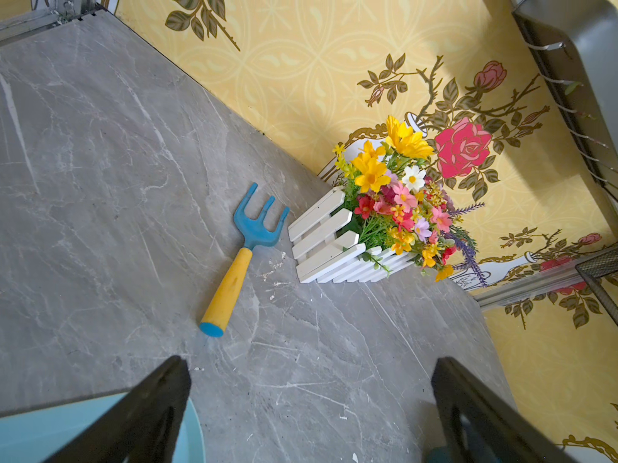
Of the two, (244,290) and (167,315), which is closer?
(167,315)

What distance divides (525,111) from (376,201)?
402 millimetres

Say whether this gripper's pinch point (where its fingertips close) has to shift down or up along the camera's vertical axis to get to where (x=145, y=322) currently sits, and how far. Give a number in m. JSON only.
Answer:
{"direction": "down", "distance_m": 0.030}

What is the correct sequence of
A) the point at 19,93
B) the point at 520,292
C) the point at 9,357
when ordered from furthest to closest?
the point at 520,292, the point at 19,93, the point at 9,357

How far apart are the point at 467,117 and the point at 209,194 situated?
0.477 meters

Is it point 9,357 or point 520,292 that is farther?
point 520,292

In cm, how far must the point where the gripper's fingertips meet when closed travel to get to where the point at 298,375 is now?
24.6

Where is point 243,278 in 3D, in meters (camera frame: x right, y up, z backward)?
(-0.077, -0.051, -0.304)

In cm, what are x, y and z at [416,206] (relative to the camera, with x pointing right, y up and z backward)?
(11.8, 2.6, -28.8)

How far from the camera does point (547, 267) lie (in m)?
0.776

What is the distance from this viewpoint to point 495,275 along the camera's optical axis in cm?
82.2

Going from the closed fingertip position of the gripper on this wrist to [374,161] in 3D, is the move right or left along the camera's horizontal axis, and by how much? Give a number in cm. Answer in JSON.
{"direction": "right", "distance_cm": 6.5}

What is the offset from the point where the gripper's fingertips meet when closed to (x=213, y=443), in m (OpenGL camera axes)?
(-0.084, -0.126, -0.134)

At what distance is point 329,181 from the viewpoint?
593 millimetres

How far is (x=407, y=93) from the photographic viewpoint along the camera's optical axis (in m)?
0.459

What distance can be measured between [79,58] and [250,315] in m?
0.362

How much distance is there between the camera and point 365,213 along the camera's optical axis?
30.5 centimetres

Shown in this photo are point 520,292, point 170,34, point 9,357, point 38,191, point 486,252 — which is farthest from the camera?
point 520,292

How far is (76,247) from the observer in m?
0.227

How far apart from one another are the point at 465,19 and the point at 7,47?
57.3cm

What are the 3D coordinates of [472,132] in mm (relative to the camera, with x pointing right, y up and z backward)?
(317, 180, -502)

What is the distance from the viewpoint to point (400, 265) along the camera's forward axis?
457 millimetres

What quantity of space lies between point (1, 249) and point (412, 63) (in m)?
0.542

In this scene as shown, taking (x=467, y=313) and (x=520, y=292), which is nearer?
(x=467, y=313)

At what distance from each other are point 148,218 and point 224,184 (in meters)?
0.120

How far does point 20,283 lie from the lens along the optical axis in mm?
195

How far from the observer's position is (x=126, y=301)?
234mm
